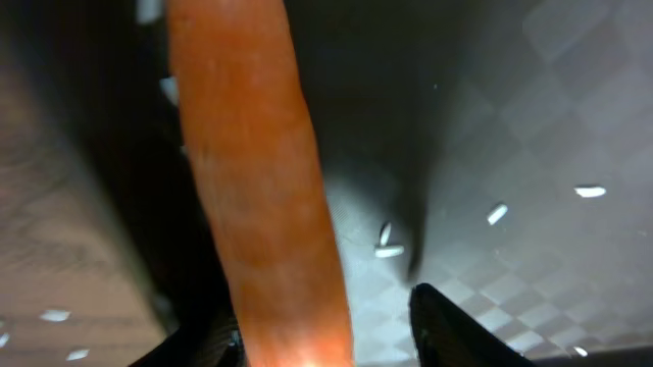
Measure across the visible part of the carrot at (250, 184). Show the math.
Actual size ≈ 2.4 cm
Edges: (200, 195), (320, 171)
Size in the image = √((320 - 200)² + (195 - 171)²) = 122 px
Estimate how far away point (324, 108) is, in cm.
6.6
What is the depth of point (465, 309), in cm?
11.0
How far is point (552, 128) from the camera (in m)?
0.073
